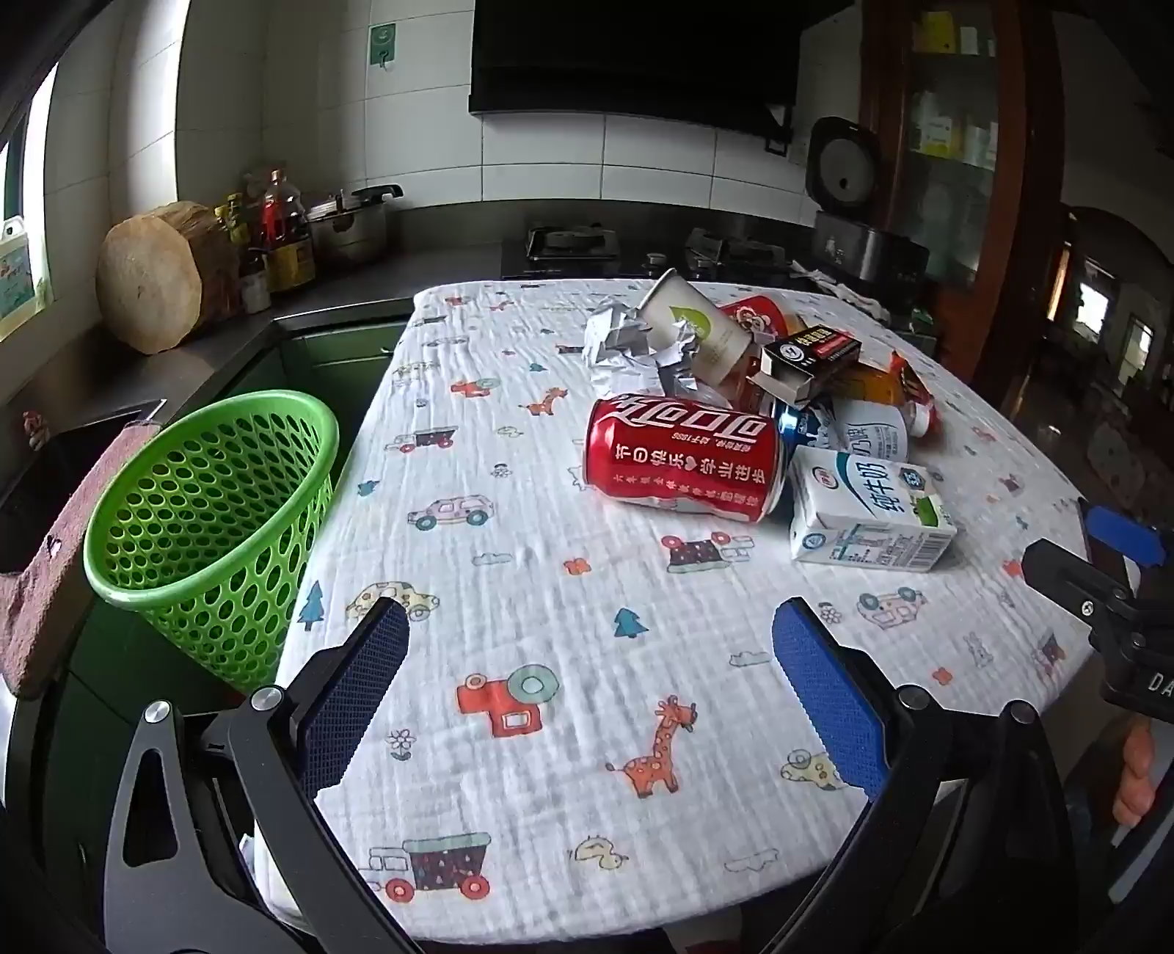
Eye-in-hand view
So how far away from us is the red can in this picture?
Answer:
24.0 centimeters
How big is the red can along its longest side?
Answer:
11.0 centimeters
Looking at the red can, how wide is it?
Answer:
6.3 centimeters
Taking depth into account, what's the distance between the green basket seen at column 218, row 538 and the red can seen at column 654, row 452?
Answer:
48.1 centimeters
